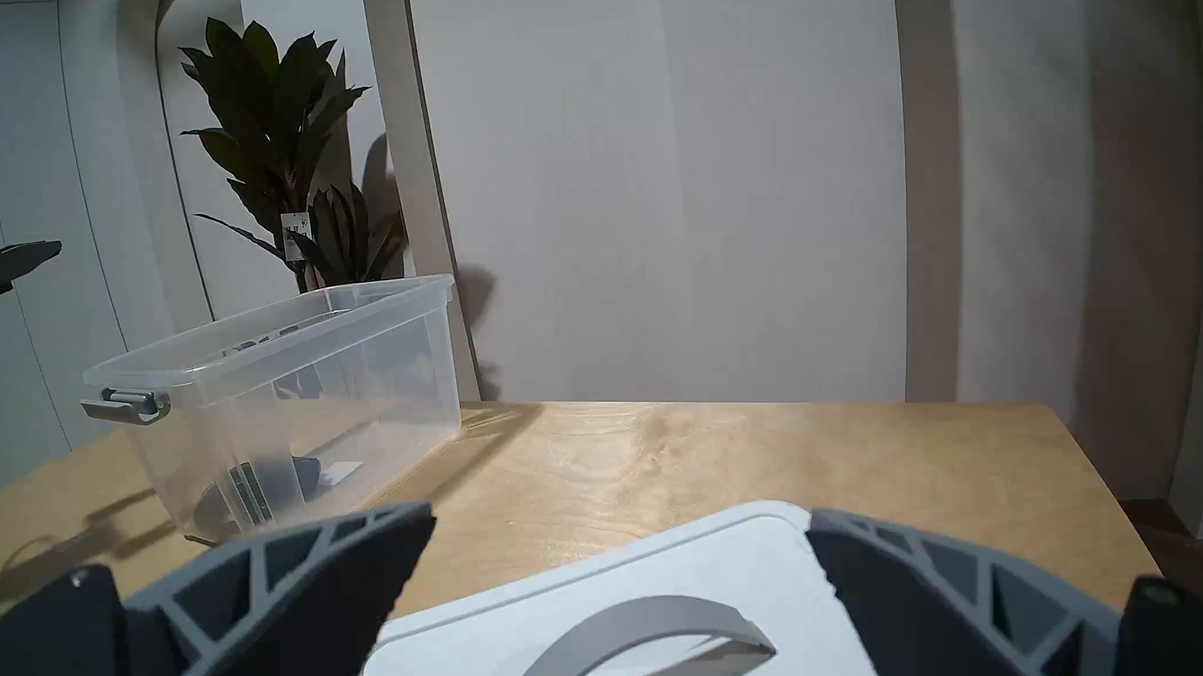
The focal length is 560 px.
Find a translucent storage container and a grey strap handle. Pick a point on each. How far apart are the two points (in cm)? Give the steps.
Translucent storage container: at (283, 412), depth ~ 38.1 cm
Grey strap handle: at (665, 616), depth ~ 23.0 cm
Offset across the image ~ 26.5 cm
Depth offset = 38.1 - 23.0 = 15.1 cm
Distance = sqrt(offset across the image**2 + depth offset**2) = sqrt(26.5**2 + 15.1**2) = 30.5 cm
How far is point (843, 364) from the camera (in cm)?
132.8
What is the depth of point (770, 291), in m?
1.336
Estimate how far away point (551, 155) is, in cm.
157.8
